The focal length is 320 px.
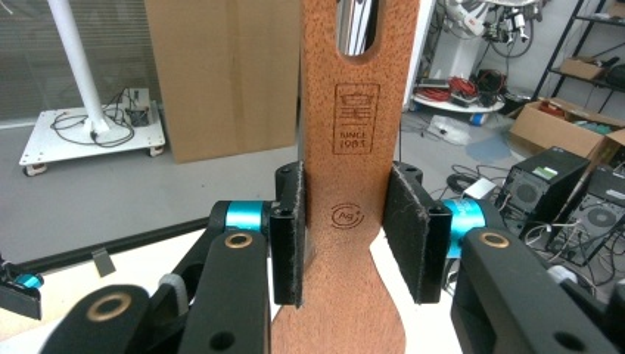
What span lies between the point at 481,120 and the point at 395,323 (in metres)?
2.824

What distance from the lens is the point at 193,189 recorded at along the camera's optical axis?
1.619 m

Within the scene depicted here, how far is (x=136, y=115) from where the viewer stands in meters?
1.903

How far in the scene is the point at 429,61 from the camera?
277.2 cm

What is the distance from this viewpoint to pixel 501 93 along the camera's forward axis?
279.3cm

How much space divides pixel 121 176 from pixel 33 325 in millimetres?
1439

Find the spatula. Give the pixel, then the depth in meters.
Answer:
(354,148), 0.088 meters

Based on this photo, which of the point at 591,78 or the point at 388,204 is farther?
the point at 591,78

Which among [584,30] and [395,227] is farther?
[584,30]

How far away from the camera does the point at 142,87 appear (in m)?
2.179

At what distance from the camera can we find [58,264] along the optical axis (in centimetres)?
120.4

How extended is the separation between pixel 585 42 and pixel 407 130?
1.571 m

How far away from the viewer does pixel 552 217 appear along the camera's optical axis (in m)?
1.501

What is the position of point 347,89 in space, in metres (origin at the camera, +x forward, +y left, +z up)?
(0.080, -0.009, 0.022)

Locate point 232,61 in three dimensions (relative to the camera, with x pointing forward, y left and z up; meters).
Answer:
(1.612, 0.405, 0.581)

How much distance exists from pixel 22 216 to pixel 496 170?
8.250 feet

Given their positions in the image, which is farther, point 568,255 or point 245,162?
point 245,162

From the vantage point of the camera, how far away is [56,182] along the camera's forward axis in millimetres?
1574
